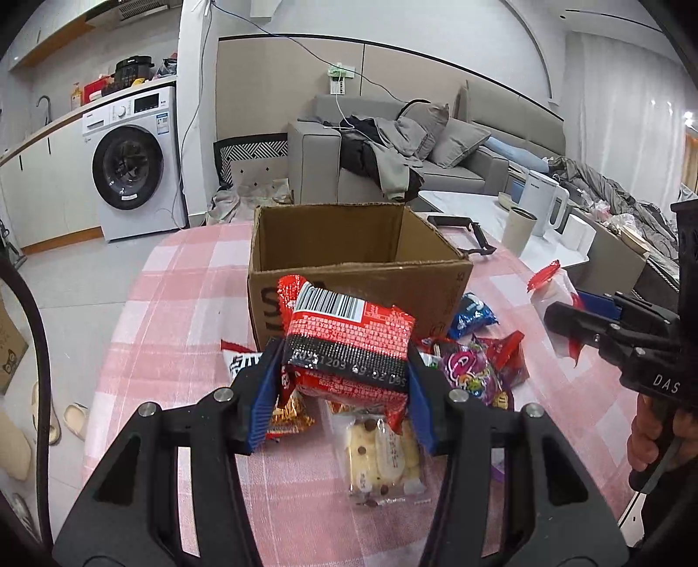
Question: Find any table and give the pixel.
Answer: (x=183, y=305)

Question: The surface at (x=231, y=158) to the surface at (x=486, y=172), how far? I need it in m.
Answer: 2.51

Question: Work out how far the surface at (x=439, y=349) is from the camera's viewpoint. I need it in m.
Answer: 0.33

